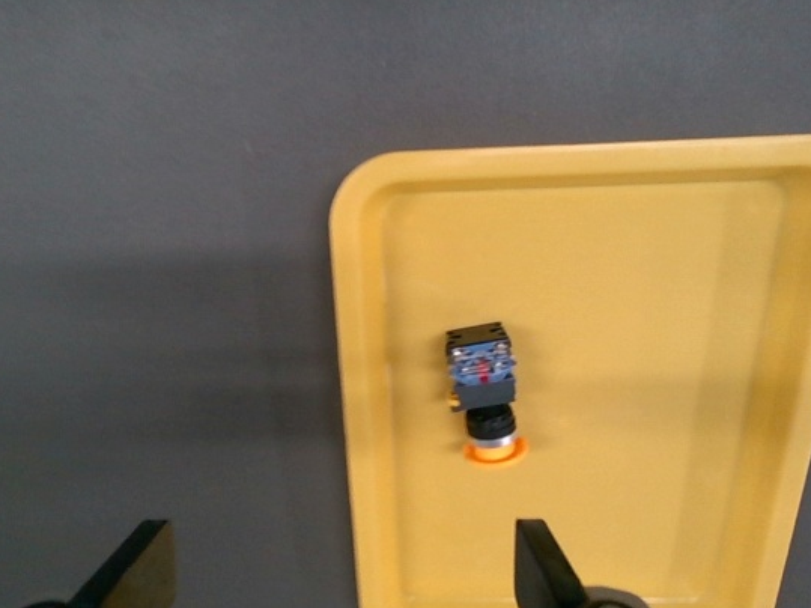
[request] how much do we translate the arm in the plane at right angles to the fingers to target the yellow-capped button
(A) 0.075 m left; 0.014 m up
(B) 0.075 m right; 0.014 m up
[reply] (B)
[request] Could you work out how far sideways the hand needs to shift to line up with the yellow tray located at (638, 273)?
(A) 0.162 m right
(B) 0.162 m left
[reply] (A)
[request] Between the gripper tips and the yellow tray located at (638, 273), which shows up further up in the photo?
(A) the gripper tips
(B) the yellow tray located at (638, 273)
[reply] (B)
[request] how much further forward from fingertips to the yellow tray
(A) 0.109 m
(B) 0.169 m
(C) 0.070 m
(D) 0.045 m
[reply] (B)
